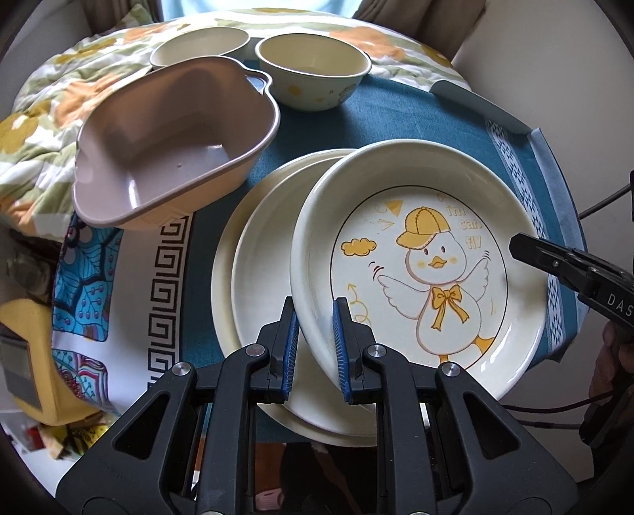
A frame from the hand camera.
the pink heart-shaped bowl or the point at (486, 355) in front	The point at (486, 355)
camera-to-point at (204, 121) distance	0.206 metres
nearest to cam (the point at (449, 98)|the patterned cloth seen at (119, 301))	The patterned cloth seen at (119, 301)
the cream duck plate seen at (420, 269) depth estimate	0.140 metres
